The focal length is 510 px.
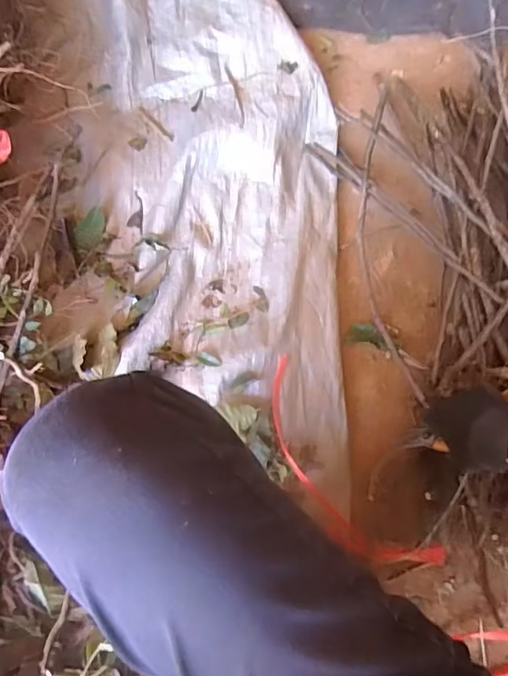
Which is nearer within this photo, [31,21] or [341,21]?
[31,21]

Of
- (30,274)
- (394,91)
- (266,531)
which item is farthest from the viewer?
(394,91)

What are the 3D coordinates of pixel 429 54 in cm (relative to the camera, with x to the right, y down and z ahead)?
(26.5, -42.9, 79.8)

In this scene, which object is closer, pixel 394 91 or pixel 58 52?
pixel 58 52

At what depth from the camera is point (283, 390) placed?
0.718 meters

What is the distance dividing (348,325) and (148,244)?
1.015 ft

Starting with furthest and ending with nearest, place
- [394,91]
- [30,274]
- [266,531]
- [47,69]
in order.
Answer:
[394,91]
[47,69]
[30,274]
[266,531]

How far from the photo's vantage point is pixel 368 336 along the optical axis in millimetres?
748

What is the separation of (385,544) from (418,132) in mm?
594

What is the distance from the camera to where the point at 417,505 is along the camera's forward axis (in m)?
0.712

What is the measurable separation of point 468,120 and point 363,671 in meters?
0.727

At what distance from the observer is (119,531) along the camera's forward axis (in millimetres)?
281

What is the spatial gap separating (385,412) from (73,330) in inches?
17.92

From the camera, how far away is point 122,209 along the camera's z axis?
743mm

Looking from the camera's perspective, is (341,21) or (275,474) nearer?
(275,474)

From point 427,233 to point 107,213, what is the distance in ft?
1.532

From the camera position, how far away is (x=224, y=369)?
709mm

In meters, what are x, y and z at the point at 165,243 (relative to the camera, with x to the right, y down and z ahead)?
(-0.130, -0.136, 0.734)

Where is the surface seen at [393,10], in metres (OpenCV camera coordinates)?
(0.212, -0.498, 0.802)

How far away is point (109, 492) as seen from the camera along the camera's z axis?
280 mm

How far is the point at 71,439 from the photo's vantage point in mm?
289

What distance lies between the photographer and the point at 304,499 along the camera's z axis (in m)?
0.694

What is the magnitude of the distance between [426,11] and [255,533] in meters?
0.830
